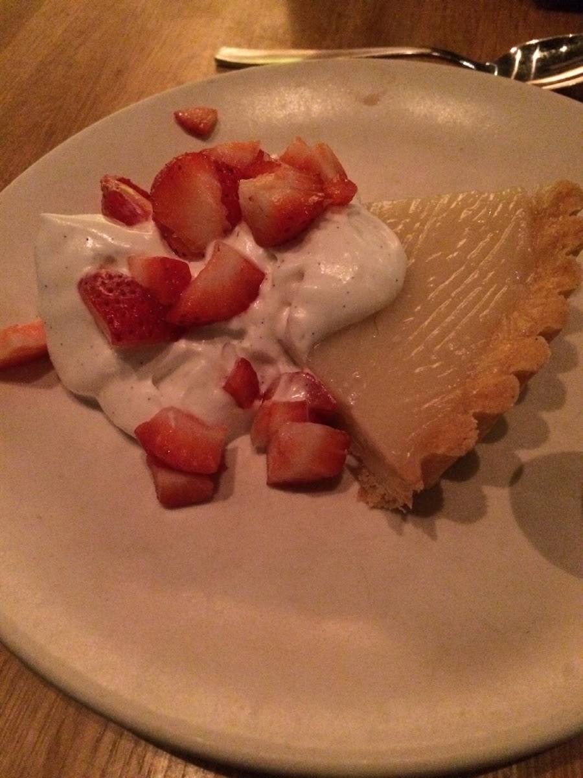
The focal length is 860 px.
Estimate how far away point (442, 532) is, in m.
0.218
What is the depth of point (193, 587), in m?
0.213
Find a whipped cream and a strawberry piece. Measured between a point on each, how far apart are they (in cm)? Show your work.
Whipped cream: pixel (206, 354), depth ≈ 24.4 cm
Strawberry piece: pixel (189, 203), depth ≈ 24.5 cm
Gap in the image plane ≈ 4.4 cm
Depth gap = 24.5 - 24.4 = 0.1 cm
Distance = sqrt(gap in the image plane^2 + depth gap^2) = sqrt(4.4^2 + 0.1^2) = 4.4 cm
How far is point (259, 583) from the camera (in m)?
0.214
